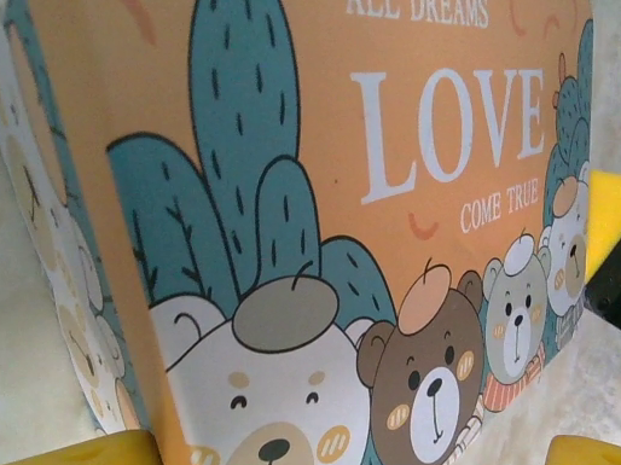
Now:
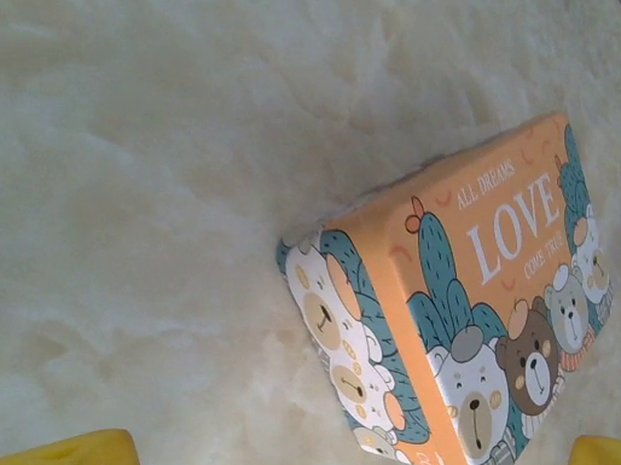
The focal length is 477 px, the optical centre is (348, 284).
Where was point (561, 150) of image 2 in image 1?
[571, 51]
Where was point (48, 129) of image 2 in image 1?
out of view
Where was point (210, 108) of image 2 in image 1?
out of view
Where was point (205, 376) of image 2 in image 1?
out of view
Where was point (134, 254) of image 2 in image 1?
out of view
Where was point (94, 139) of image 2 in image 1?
out of view
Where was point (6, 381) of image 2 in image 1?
out of view
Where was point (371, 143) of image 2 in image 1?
hidden
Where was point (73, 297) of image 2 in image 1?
out of view
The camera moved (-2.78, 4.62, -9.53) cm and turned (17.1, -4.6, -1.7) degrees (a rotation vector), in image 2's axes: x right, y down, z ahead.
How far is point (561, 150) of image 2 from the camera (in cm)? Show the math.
Same point in image 1: (571, 51)
Lens distortion: small
Without the rotation = (571, 51) rotated by (-17.1, 4.6, 1.7) degrees = (601, 210)
Shift in y = 210 - 150 = 60 px
Pixels from centre = 210 - 284 = -74 px
Depth = (focal length * move down - pixels from centre * move ahead) / shift = (477 * 4.62 - (-74) * (-9.53)) / 60 = (2203.74 - 705.22) / 60 = 1498.52 / 60 = 25.0 cm
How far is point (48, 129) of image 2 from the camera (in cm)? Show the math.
Same point in image 1: out of view, so can't triangulate
Depth: about 16.2 cm
